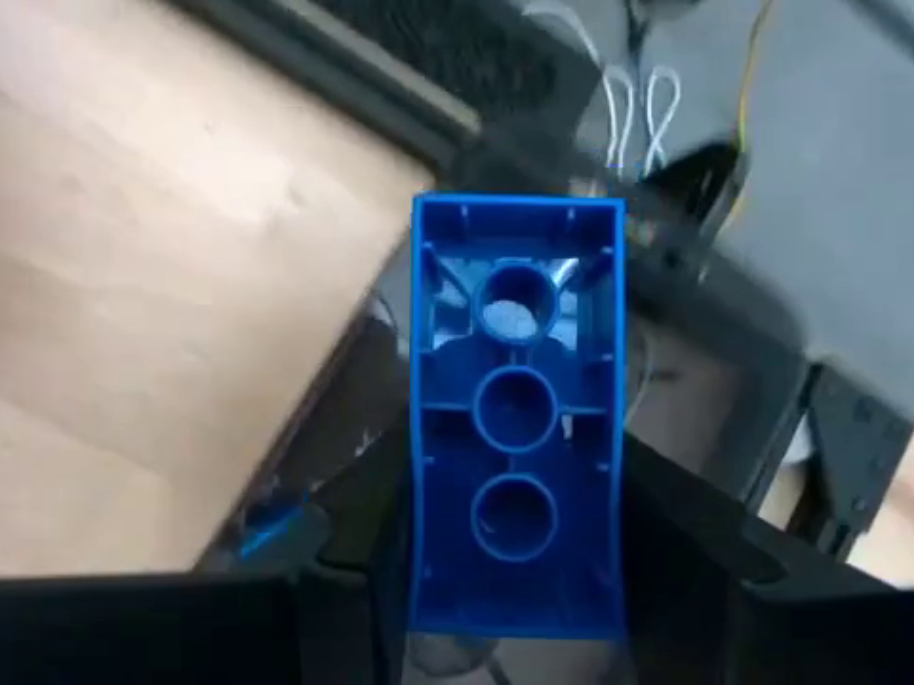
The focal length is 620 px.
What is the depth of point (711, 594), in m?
0.063
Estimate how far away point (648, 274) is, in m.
0.239
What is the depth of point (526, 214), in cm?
9.5
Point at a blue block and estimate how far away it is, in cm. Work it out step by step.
Location: (528, 491)
Edge pixels: (516, 196), (516, 634)
Span in pixels = 634 − 196 = 438 px
Real span ≈ 6.5 cm
Depth = focal length × real span ÷ span in pixels = 620 × 6.5 ÷ 438 = 9.2 cm
